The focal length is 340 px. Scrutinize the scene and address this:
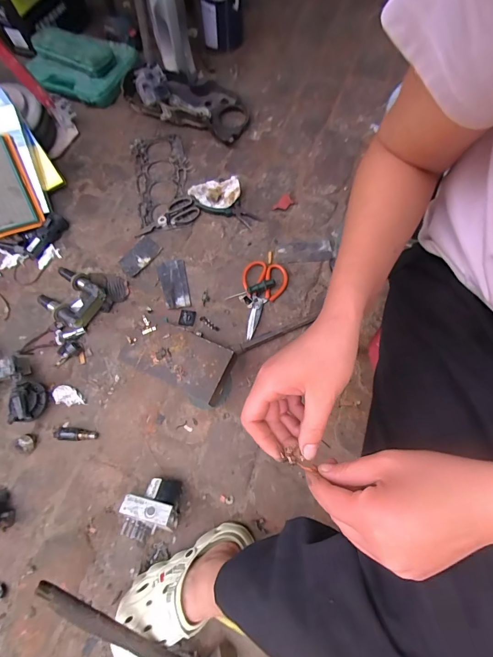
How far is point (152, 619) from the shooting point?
0.539 metres

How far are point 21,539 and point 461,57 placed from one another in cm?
89.9

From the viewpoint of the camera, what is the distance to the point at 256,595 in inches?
14.60

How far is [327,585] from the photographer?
0.312m

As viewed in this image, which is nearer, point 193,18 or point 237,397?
point 237,397

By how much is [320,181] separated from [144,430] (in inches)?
30.48

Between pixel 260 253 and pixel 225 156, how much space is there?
341 millimetres

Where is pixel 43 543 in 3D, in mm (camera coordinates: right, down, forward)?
(-382, 404, 638)

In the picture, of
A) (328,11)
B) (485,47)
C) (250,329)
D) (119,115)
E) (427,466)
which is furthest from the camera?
(328,11)

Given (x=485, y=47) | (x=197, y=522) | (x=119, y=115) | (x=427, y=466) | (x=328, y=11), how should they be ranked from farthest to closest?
(x=328, y=11) → (x=119, y=115) → (x=197, y=522) → (x=427, y=466) → (x=485, y=47)

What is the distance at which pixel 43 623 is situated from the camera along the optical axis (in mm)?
595

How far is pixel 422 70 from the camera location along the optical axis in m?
0.225

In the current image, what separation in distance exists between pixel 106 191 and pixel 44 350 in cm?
46.5

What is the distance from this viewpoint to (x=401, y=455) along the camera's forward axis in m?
0.250

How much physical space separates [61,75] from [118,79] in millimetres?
169

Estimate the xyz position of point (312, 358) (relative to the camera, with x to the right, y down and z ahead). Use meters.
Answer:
(0.054, 0.025, 0.281)

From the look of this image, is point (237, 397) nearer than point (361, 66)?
Yes

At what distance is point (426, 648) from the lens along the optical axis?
0.240 m

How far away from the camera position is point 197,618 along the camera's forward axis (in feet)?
1.690

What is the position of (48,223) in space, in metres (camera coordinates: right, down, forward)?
(-0.498, -0.264, 0.854)

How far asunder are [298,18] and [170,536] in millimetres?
1623

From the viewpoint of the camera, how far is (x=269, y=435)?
299mm
